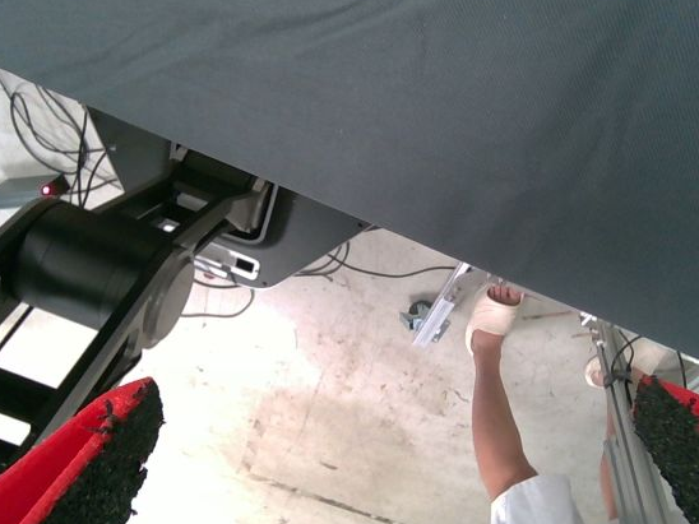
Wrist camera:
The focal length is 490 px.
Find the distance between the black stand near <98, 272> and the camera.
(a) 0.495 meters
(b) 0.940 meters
a
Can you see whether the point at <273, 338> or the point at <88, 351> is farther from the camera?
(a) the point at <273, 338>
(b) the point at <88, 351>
a
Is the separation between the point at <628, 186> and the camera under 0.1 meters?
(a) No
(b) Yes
a
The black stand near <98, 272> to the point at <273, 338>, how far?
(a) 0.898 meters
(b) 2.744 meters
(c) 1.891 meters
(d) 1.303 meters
a
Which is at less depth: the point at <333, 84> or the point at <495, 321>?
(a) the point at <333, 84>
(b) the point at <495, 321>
a
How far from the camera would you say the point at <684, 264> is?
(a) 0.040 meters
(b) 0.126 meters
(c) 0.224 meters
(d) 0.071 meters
c
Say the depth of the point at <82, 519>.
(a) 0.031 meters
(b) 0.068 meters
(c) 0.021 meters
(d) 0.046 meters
b
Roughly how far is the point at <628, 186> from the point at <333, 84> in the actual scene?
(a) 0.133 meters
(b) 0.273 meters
a
